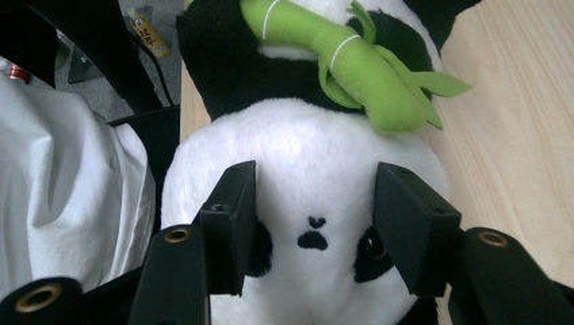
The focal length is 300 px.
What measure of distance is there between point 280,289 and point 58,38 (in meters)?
1.545

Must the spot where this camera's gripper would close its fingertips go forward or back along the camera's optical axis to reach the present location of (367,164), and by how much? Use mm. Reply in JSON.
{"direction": "back", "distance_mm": 18}

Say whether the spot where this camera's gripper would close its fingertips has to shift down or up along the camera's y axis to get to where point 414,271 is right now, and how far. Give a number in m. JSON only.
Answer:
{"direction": "down", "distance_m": 0.020}

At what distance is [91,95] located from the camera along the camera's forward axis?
1.162m

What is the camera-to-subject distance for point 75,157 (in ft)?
0.949

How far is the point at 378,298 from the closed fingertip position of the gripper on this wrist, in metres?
0.054

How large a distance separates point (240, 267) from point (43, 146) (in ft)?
0.941

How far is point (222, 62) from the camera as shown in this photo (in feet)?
0.425

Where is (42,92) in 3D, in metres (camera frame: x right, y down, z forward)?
(-0.258, -0.073, 0.308)

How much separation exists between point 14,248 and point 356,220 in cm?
27.6

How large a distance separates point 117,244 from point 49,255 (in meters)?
0.051

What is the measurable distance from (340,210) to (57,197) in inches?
10.90

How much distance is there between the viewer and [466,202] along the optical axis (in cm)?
19.6

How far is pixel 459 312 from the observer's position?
0.062m

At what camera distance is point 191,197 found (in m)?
0.101

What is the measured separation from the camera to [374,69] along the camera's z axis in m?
0.107

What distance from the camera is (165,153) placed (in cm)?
36.2

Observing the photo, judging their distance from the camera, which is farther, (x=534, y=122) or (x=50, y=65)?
(x=50, y=65)

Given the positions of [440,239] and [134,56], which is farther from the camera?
[134,56]

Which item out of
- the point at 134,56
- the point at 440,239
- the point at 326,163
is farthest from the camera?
the point at 134,56

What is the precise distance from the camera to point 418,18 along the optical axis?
0.463 ft

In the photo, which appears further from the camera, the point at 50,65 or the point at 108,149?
the point at 50,65

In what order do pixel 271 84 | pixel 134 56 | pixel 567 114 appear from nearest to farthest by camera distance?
pixel 271 84
pixel 567 114
pixel 134 56

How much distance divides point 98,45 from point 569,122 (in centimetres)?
50.7

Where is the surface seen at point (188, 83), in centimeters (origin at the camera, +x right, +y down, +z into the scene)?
(-9.0, -7.3, 27.0)

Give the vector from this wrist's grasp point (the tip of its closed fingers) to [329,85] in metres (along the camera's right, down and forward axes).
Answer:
(0.008, -0.037, 0.006)

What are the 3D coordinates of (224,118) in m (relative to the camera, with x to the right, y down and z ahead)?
(-0.027, -0.019, 0.129)
